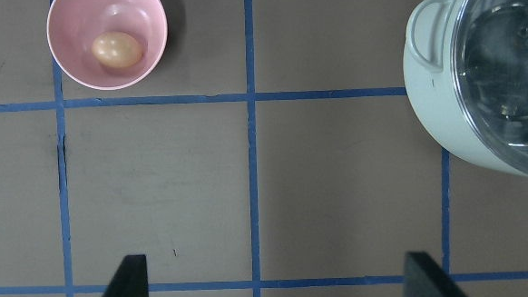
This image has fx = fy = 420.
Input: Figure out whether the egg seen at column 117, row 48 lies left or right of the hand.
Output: left
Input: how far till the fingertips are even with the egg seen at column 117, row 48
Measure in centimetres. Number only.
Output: 33.7
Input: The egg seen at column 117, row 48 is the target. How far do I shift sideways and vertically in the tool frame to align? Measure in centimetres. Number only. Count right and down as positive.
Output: -15.4, -9.6
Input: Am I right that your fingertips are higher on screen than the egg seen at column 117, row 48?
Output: no
